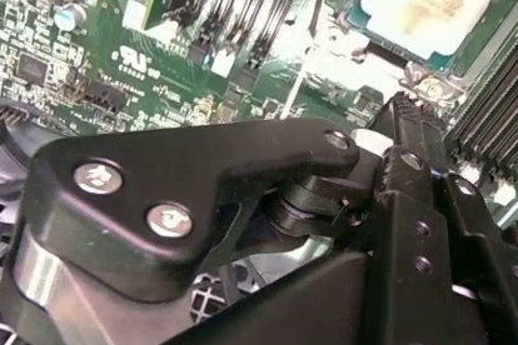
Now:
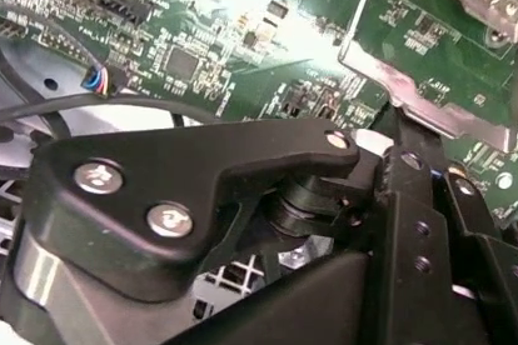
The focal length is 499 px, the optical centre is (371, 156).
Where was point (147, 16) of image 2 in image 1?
[126, 103]
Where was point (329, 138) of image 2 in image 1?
on the gripper
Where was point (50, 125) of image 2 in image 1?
hidden
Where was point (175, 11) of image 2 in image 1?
[150, 98]
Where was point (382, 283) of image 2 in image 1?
on the gripper
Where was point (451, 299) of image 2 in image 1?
on the gripper
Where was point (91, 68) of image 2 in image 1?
hidden
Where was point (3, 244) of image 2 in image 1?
hidden
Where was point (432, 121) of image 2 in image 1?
hidden
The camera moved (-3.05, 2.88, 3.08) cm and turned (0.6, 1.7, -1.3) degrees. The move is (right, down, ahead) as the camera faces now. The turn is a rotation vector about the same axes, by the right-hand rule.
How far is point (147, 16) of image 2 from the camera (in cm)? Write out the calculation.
Same point in image 1: (126, 103)
Lens distortion: small
With the camera's turn undone = (126, 103) rotated by (-0.6, -1.7, 1.3) degrees = (109, 102)
Parallax in y = 102 - 16 = 86 px
Pixels from centre = 102 - 156 = -54 px
Depth = (focal length · move down - pixels from centre · move ahead) / parallax = (499 · 2.88 - (-54) · 3.08) / 86 = (1437.12 - (-166.32)) / 86 = 1603.44 / 86 = 18.6 cm
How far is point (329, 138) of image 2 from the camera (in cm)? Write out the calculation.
Same point in image 1: it moves with the camera, so can't triangulate
Estimated depth ≈ 11.7 cm
